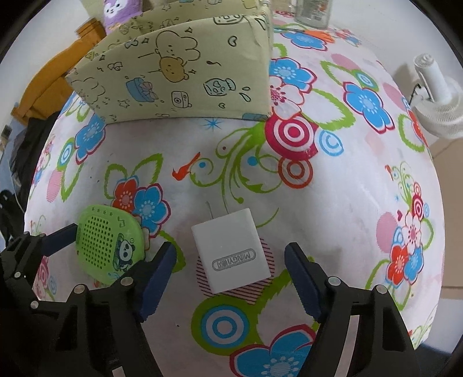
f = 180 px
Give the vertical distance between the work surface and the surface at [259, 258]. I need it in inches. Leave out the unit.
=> 1.0
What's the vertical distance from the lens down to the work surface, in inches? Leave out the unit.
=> 5.3
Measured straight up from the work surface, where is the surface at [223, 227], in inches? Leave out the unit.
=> 1.0
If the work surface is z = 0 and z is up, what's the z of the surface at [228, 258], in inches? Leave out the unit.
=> 1.0
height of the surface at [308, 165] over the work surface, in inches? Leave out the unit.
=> 0.0
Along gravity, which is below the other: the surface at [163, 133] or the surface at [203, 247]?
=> surface at [163, 133]
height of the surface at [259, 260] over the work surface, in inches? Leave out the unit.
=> 1.0
